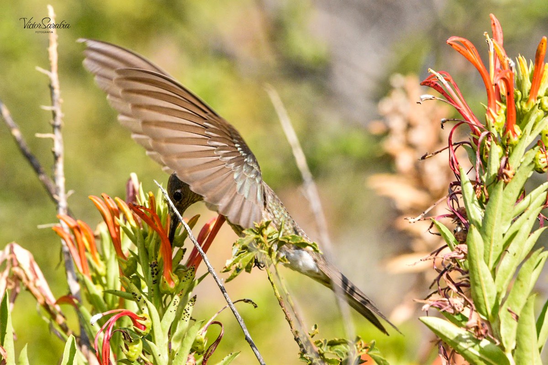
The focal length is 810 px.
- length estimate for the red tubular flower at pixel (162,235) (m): 0.05
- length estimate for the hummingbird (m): 0.27
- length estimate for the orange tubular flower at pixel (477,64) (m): 0.04
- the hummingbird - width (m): 0.08
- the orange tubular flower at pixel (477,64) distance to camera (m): 0.38
